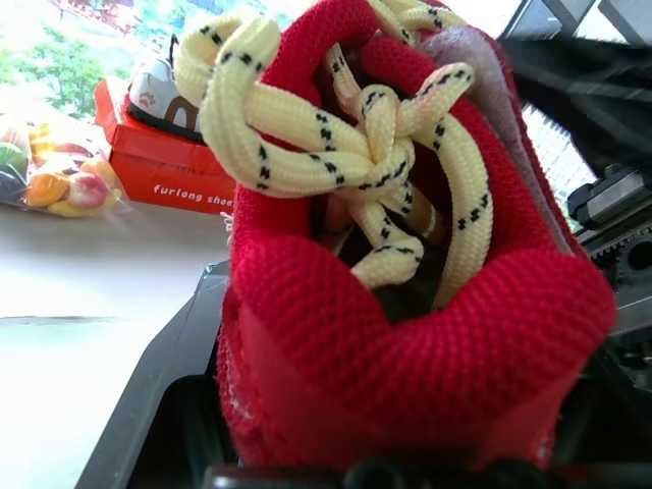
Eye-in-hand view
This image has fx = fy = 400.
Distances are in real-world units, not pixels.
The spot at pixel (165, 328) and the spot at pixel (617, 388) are 7.6 cm apart.
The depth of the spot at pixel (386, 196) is 6.2 cm.
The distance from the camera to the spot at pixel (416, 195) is 6.4 cm.
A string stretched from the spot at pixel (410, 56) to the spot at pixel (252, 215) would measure 3.7 cm.
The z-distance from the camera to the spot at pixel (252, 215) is 6.1 cm.
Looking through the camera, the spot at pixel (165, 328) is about 7.1 cm away.
